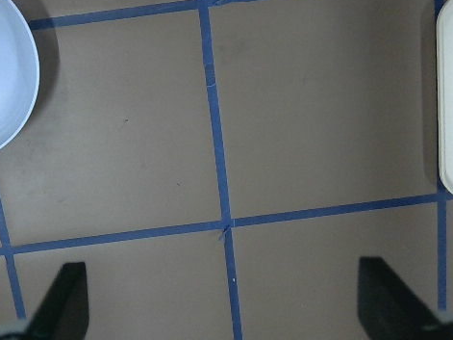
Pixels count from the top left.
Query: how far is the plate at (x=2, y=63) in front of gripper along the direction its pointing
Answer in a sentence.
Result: The remaining forward travel before the fingers are even with the plate at (x=2, y=63) is 12.0 in.
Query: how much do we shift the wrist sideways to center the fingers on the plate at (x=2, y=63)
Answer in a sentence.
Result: The lateral move that lines the hand up with the plate at (x=2, y=63) is 7.9 in to the left.
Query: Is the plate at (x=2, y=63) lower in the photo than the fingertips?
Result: No.
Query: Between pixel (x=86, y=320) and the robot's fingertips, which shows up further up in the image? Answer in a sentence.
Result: In the image, the robot's fingertips appear further up.
